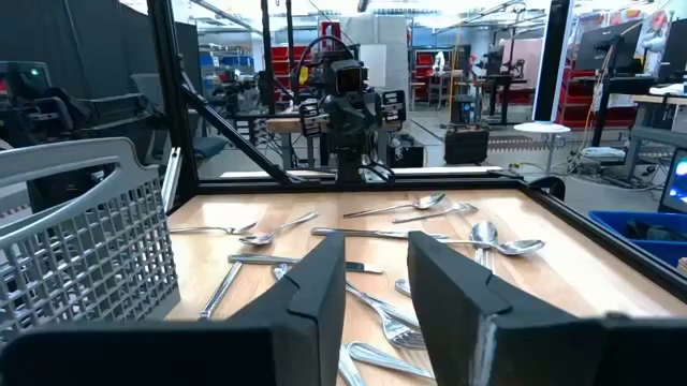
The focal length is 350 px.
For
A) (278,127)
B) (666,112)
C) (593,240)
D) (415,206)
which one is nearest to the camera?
(593,240)

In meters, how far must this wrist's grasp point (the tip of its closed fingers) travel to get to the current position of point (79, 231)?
0.257

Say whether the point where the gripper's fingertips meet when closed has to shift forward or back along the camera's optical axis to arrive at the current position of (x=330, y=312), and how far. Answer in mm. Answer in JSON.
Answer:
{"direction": "back", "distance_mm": 38}

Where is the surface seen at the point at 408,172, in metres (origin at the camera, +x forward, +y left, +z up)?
(0.891, -0.167, 0.052)

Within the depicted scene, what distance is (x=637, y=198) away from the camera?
3043mm

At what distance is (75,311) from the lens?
0.261 metres

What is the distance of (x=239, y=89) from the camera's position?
2416mm

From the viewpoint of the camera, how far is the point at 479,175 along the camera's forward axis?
31.99 inches

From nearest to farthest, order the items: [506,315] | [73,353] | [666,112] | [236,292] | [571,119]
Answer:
[73,353], [506,315], [236,292], [666,112], [571,119]

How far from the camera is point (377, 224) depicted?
598 mm

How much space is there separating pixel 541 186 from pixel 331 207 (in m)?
0.424

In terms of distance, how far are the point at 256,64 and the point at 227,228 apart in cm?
437.7

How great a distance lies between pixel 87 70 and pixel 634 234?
370.5 cm

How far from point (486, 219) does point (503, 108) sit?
189.23 inches

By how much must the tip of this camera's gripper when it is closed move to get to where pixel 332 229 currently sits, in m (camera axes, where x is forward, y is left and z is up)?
(0.474, 0.028, -0.044)

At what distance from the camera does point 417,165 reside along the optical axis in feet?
8.502

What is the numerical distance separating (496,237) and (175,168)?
62.7cm

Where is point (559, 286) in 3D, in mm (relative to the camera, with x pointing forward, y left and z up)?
(411, -257, -112)

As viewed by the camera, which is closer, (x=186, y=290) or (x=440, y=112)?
(x=186, y=290)

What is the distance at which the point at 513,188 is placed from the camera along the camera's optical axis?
0.760 m

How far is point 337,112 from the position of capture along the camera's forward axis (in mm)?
568

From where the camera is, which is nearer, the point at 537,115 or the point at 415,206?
the point at 415,206

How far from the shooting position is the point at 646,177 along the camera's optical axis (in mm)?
3457

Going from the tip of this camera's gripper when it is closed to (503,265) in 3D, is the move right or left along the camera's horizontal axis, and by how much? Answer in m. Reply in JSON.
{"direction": "right", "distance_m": 0.203}

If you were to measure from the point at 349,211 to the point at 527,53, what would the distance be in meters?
5.164

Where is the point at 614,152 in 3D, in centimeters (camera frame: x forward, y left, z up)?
(380.8, -298.6, 43.6)
